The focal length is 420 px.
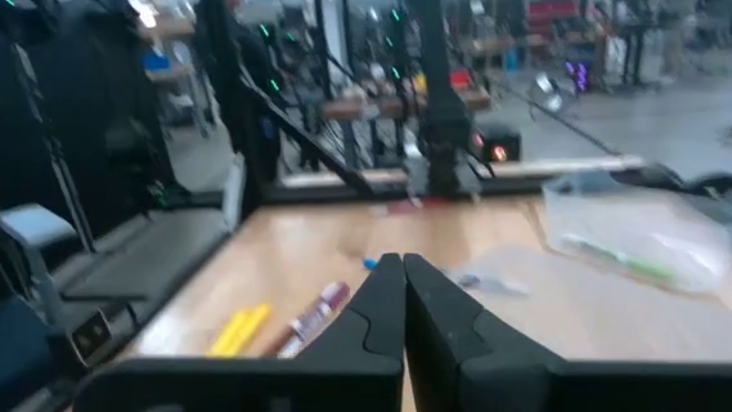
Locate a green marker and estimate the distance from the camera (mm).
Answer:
(618, 251), 519 mm

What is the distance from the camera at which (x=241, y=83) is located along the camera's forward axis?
730 millimetres

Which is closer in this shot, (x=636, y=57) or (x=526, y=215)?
(x=526, y=215)

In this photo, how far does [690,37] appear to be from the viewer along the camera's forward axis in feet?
15.171

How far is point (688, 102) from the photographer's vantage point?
4237mm

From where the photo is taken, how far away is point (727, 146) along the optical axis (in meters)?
3.167

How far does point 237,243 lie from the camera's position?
67.3 cm

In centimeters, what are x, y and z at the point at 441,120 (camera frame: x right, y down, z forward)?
(12.8, -14.4, 69.7)

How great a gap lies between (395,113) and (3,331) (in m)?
1.762

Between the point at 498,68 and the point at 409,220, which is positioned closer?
the point at 409,220

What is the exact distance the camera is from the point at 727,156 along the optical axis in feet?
9.689

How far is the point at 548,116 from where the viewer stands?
465.2cm

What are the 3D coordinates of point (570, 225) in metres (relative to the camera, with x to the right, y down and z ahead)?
(0.278, 0.027, 0.563)

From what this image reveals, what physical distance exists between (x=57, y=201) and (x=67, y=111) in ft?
2.022

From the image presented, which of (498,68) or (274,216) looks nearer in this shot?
(274,216)

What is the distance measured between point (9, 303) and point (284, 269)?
41.70 inches

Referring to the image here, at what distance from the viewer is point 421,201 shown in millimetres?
748

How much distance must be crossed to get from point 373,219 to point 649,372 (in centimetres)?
66.7
